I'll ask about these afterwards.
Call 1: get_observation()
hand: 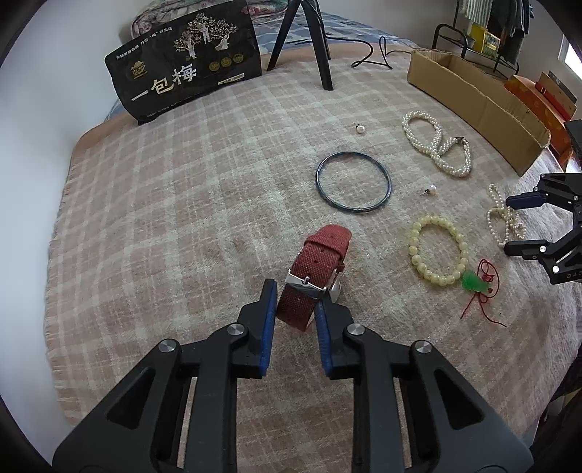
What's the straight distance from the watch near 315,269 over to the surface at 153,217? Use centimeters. 16.5
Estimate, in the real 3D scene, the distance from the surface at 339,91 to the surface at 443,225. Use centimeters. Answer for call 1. 22.4
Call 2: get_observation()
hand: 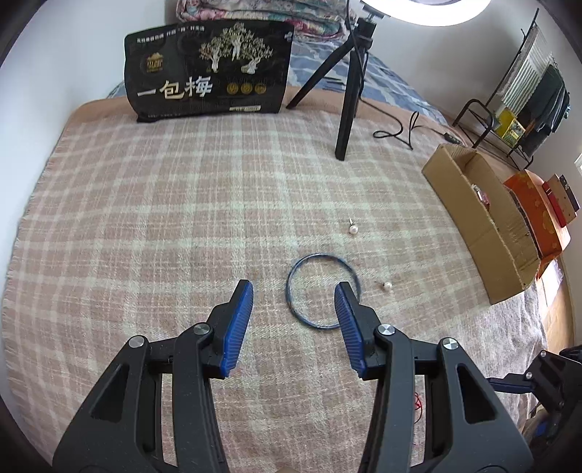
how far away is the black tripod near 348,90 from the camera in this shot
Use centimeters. 24.0
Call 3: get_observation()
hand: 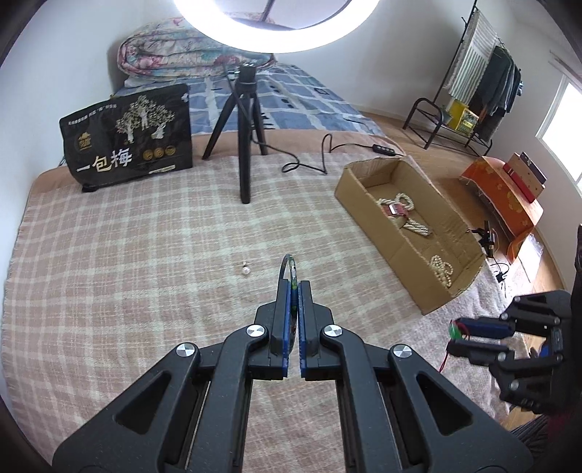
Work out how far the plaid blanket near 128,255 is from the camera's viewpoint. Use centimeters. 22.7
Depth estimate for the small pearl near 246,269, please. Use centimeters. 25.1
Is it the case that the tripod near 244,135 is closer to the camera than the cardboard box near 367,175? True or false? True.
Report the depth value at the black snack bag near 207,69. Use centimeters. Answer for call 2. 22.3
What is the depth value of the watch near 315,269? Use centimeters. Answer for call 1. 10.6
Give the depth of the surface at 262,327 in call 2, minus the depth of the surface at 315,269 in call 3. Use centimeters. -11.5
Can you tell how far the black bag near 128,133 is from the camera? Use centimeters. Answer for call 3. 24.8
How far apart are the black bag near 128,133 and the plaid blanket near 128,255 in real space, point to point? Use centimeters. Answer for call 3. 18.5
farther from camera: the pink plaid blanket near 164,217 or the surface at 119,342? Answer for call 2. pink plaid blanket near 164,217
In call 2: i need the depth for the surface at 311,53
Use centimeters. 61.3
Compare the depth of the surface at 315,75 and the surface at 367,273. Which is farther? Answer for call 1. surface at 315,75
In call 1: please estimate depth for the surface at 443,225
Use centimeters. 15.9
